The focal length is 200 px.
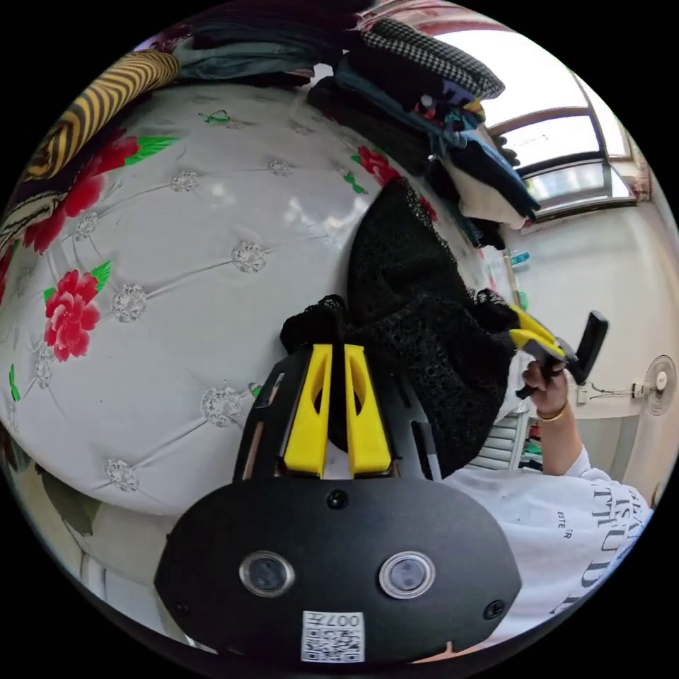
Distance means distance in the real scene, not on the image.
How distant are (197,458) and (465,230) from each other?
3.474 ft

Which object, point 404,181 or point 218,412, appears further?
point 404,181

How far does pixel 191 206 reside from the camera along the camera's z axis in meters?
0.171

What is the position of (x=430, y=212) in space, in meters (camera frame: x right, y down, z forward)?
(0.292, -0.440, 0.530)

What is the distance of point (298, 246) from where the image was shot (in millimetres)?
258

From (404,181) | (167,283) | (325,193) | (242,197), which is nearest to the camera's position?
(167,283)

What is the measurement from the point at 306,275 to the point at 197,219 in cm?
16.6

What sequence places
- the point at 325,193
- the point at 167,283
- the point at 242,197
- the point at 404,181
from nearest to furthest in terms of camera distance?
1. the point at 167,283
2. the point at 242,197
3. the point at 325,193
4. the point at 404,181

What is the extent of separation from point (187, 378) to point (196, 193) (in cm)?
23.6

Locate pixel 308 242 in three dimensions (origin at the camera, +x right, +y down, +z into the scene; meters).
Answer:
(-0.049, -0.152, 0.268)

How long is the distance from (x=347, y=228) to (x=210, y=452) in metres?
0.383

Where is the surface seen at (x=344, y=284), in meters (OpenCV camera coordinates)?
(0.004, -0.095, 0.299)

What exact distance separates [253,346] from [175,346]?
3.46 inches

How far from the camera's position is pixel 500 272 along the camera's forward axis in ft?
3.903

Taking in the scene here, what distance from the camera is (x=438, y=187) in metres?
0.577

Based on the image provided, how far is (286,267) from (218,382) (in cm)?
16.6

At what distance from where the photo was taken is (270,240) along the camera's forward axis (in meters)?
0.234

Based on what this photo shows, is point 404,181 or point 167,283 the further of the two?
point 404,181

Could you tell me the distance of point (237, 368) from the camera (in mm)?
201

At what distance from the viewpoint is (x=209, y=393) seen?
180 millimetres

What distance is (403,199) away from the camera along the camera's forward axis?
40.8 cm

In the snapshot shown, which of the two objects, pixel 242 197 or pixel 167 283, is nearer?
pixel 167 283

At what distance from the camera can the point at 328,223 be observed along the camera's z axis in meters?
0.292
